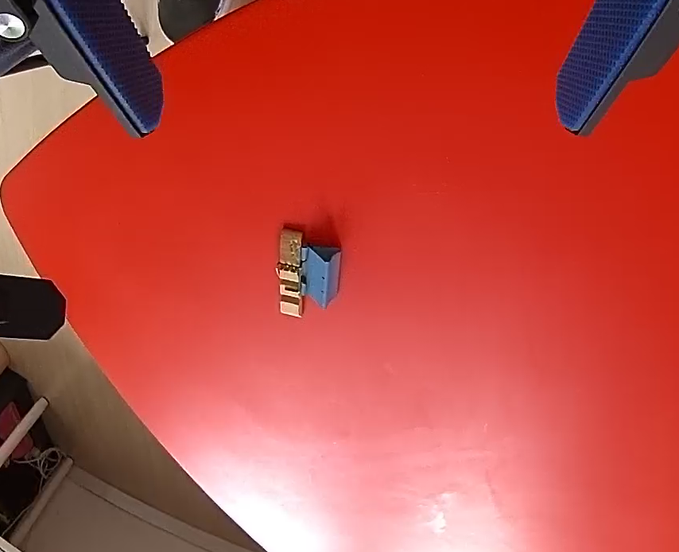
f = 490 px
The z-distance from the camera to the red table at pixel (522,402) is 28.9 cm.
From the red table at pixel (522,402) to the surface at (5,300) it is 28.3 cm.
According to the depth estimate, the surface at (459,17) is 17.8 cm from the camera.
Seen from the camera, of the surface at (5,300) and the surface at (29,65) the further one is the surface at (29,65).
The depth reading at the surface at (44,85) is 81.4 cm.
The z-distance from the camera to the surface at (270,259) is 27.7 cm.
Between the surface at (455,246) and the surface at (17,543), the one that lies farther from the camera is the surface at (17,543).
